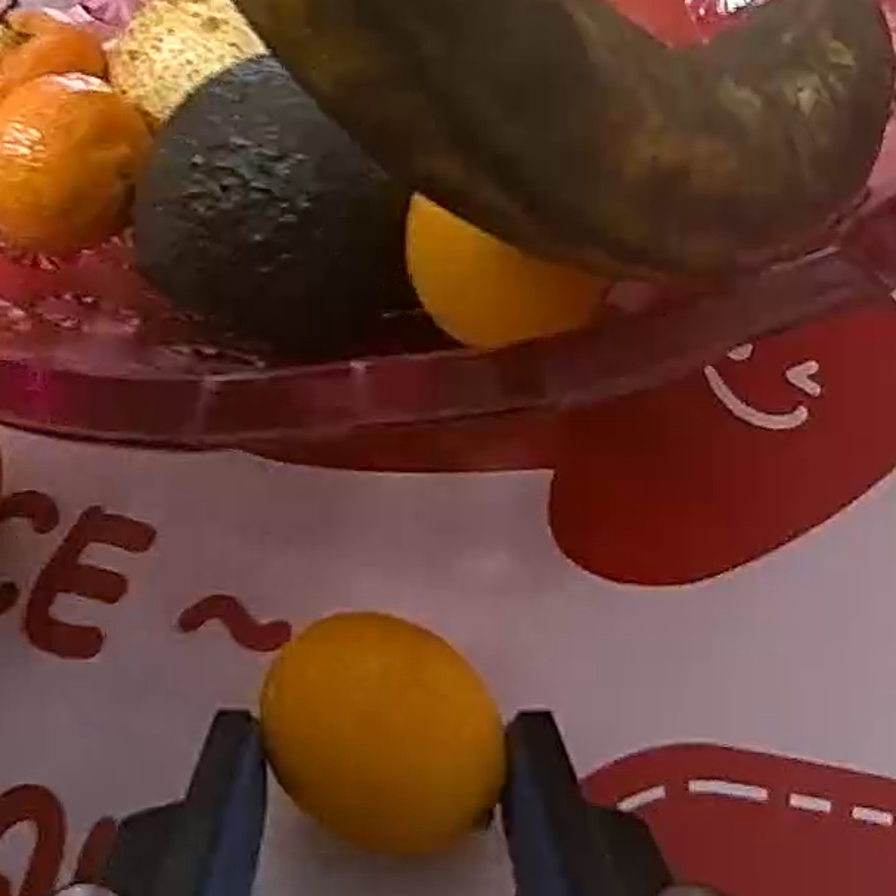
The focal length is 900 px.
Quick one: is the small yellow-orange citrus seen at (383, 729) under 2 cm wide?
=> no
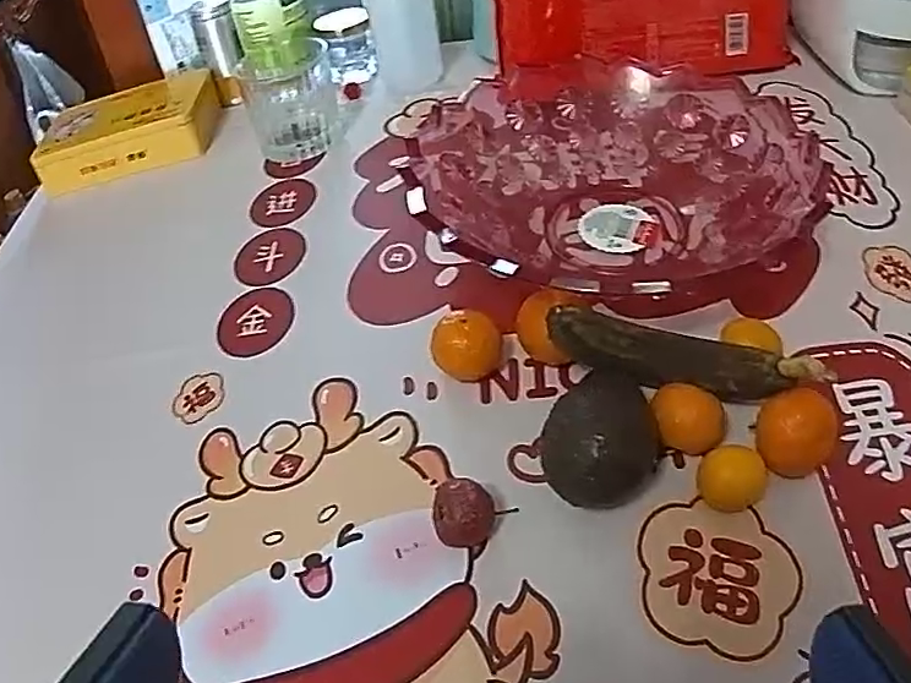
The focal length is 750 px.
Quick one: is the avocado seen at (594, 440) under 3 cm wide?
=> no
